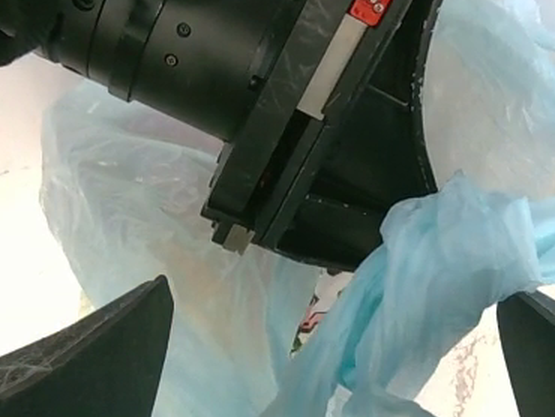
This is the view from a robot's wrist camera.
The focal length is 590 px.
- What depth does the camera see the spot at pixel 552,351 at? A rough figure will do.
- 11 cm.
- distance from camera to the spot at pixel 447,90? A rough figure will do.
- 19 cm.
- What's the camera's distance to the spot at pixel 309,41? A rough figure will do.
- 15 cm.
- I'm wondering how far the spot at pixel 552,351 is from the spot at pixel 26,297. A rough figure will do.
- 33 cm.
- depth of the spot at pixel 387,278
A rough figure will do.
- 15 cm.
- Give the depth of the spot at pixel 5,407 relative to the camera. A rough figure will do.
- 8 cm.
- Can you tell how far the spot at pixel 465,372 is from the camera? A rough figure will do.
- 44 cm.
